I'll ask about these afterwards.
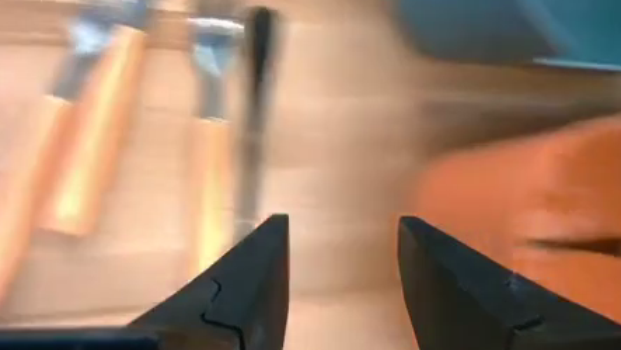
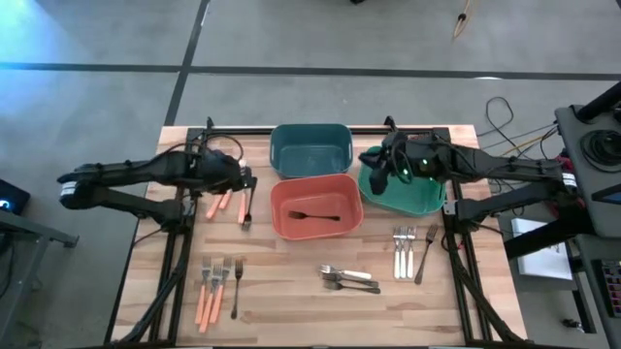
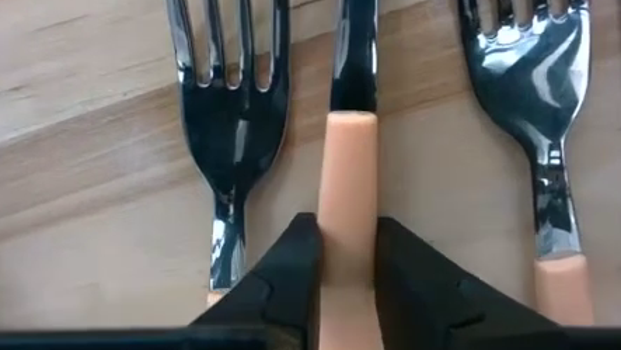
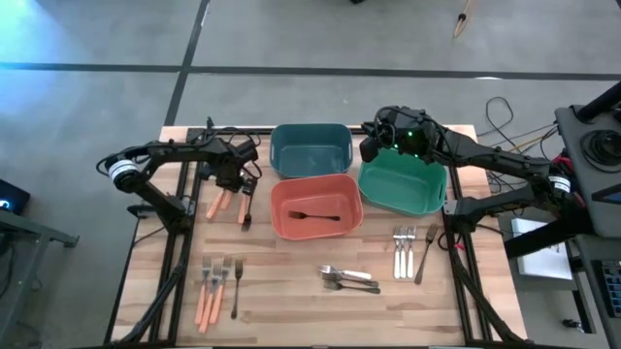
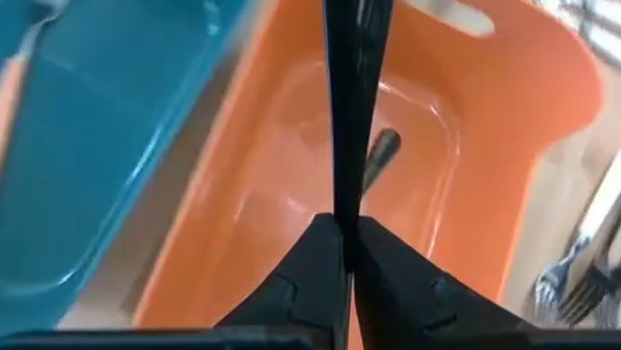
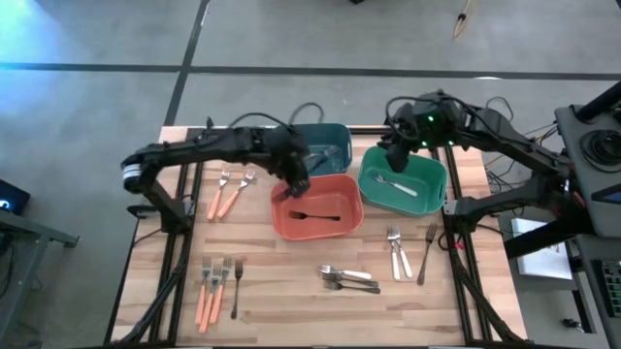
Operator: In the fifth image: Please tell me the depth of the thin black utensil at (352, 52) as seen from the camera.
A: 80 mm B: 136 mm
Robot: A
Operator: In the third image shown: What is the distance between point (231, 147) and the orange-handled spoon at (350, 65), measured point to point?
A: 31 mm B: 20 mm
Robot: A
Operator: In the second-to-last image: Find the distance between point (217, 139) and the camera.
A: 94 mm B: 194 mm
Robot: B
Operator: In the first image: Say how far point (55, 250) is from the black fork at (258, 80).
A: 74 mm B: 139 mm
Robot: B
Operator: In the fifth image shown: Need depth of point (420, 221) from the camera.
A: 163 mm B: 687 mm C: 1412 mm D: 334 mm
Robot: D
